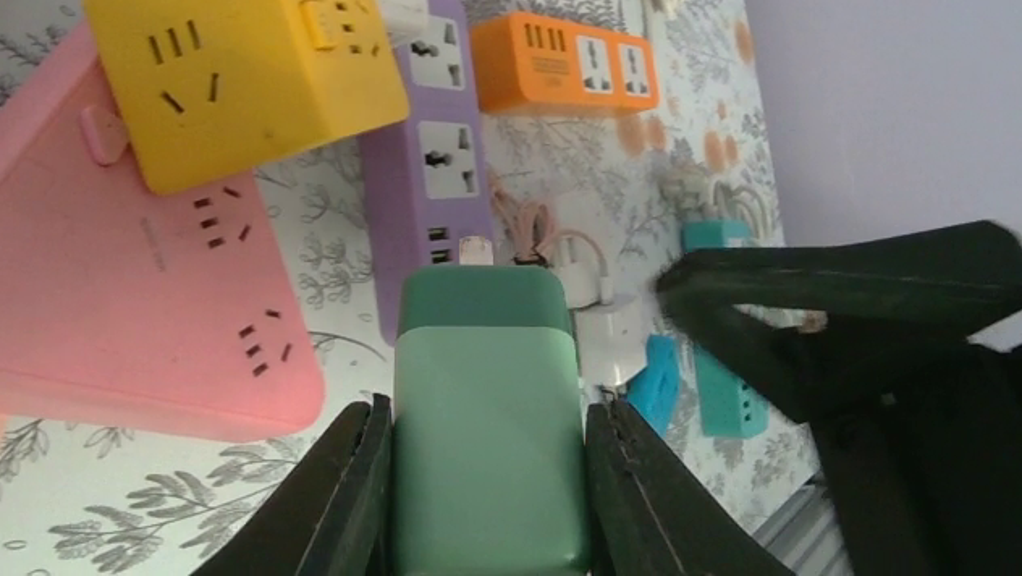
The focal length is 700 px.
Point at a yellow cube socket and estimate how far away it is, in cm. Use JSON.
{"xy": [240, 41], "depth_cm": 17.4}
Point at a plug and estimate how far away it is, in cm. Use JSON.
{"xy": [487, 350], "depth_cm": 10.0}
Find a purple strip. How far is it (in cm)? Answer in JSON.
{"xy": [442, 146], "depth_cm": 30.7}
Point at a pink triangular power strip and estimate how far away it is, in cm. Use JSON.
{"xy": [62, 269], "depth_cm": 16.6}
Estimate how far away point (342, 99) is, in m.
0.18
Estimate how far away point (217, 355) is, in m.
0.20
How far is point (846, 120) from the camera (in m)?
0.72
